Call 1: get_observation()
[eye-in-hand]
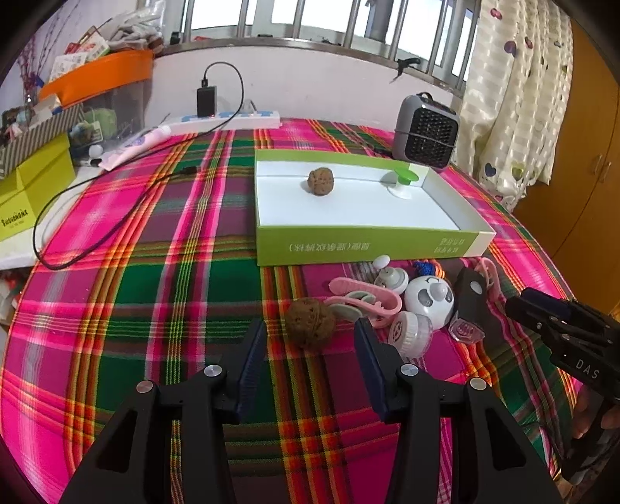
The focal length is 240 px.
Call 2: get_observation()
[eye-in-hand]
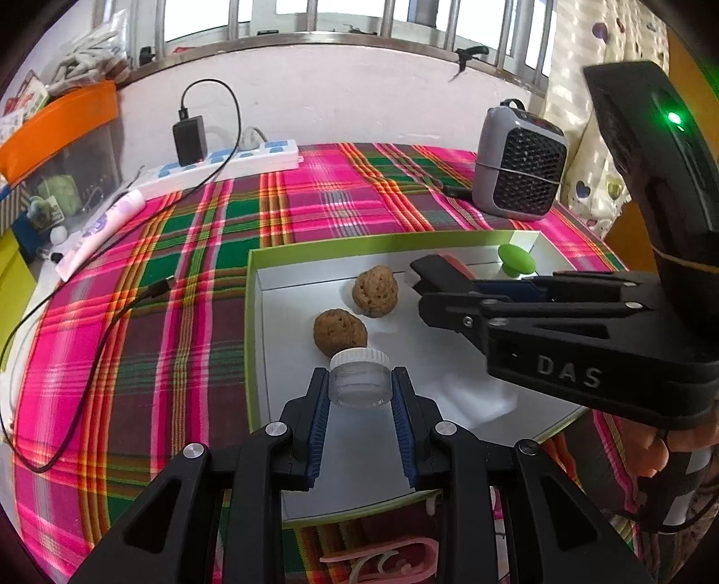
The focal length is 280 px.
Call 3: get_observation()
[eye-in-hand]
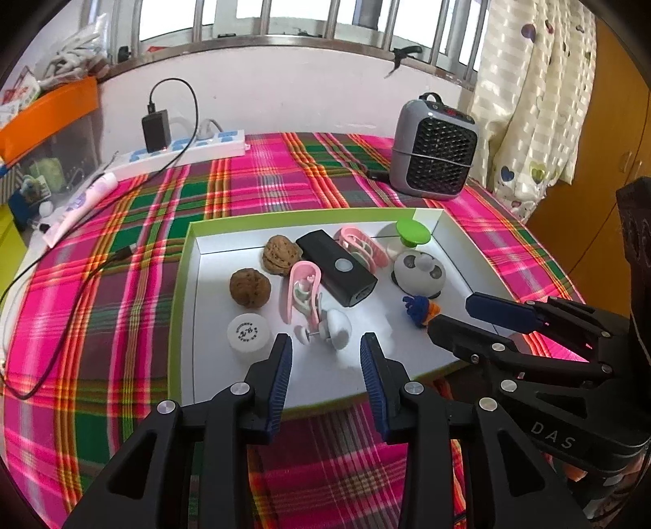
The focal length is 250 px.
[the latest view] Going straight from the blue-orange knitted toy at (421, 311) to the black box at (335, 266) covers 6.8 cm.
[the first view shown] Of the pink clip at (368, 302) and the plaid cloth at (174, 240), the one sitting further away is the plaid cloth.
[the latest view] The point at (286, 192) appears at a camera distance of 27.7 cm.
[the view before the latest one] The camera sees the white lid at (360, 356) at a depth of 11.1 cm.
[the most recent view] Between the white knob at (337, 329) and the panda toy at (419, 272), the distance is 8.7 cm.
